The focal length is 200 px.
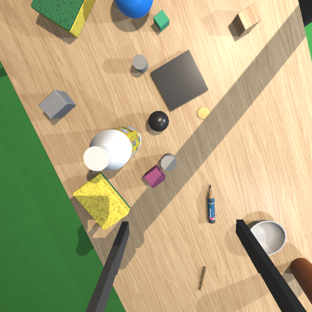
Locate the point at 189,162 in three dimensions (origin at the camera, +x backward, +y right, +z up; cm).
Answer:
(-41.6, 7.2, -1.3)

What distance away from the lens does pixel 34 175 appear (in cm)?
125.1

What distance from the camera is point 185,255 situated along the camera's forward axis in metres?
0.46

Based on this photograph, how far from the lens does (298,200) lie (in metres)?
0.42

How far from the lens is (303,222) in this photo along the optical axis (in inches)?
16.76

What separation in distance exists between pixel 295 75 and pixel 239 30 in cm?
13.7

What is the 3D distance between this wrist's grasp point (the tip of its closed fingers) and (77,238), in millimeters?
1363

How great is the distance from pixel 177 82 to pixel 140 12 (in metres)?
0.13

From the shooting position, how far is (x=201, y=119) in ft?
1.30

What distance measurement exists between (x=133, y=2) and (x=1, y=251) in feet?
5.56

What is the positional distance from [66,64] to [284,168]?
486 millimetres

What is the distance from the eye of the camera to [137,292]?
48.9 cm

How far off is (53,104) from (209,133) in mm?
301

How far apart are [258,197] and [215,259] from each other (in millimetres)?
177

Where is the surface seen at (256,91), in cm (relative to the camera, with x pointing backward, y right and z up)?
(-37.9, 19.6, 12.6)

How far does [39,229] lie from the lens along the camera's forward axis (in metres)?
1.32

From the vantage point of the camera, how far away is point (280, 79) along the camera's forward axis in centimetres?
37.2

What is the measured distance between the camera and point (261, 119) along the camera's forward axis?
389mm

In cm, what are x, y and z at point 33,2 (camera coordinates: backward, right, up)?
(-34.2, -20.3, 25.5)
